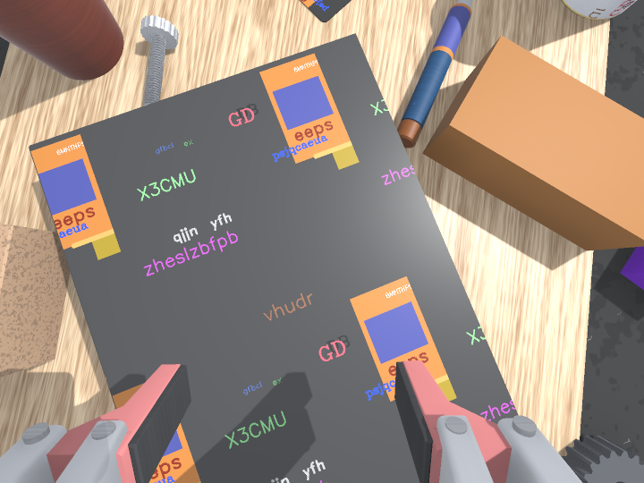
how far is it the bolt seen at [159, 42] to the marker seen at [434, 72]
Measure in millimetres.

156 mm

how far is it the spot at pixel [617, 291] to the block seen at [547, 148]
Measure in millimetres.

106 mm

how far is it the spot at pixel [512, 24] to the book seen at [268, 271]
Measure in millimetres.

216 mm

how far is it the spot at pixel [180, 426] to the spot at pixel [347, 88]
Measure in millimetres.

177 mm

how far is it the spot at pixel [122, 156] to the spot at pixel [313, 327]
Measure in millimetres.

121 mm

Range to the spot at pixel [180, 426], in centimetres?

14.7 cm

